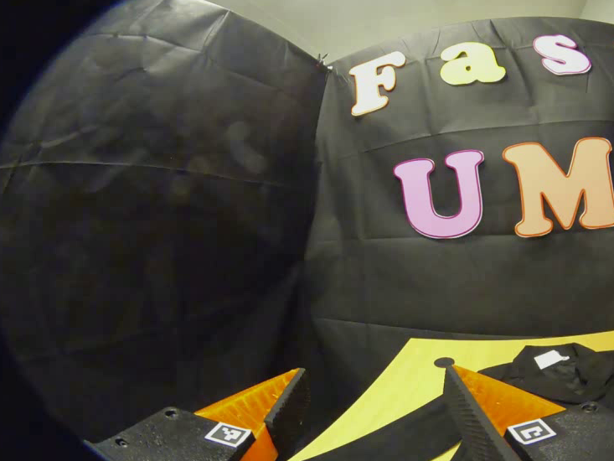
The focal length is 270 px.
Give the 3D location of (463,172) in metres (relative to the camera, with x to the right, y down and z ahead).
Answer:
(0.443, -0.203, 0.658)

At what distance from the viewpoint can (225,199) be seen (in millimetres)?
689

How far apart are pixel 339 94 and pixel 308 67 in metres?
0.22

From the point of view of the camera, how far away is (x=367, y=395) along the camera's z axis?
41.5 cm

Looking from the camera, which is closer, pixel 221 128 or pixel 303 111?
pixel 221 128

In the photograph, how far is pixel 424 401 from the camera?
1.158 ft

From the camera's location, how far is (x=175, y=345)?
0.50 metres

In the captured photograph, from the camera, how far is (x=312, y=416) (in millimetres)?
794

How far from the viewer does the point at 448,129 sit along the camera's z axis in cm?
68.9

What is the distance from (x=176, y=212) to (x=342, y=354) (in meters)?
0.84

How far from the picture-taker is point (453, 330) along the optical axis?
66.1 centimetres

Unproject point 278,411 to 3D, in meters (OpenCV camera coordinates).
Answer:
(-0.019, 0.086, 0.089)

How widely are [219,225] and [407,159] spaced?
0.62m

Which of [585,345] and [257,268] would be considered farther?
[257,268]

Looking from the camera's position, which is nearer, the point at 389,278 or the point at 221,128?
the point at 221,128

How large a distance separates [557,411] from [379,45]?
4.398ft

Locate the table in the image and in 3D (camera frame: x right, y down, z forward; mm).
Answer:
(411, 375), at (201, 351, 450)

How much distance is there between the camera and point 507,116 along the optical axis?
54.2 centimetres
